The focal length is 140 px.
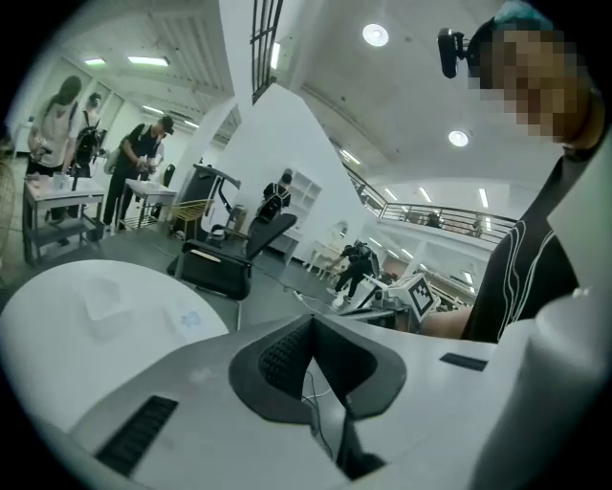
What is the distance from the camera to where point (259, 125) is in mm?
2541

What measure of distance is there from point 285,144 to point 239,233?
267.5 centimetres

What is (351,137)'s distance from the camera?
19.948 ft

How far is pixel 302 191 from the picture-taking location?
3158 mm

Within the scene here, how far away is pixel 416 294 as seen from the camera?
0.659 ft

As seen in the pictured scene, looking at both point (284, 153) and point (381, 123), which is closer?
point (284, 153)

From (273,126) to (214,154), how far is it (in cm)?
332.2

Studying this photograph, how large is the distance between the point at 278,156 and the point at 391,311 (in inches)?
134.67

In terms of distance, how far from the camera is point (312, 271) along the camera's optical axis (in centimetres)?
368.5

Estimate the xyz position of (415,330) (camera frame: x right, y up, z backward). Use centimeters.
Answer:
(17.8, -14.5, -19.0)

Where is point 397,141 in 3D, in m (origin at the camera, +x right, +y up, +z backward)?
(3.593, 4.229, -4.659)

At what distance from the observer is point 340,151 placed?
725.0 cm

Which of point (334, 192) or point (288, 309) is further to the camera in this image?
point (334, 192)

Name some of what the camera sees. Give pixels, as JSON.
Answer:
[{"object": "table", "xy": [57, 336]}]

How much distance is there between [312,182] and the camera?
3.13 meters

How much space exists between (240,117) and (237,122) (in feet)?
0.86

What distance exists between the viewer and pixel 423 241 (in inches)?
152.14
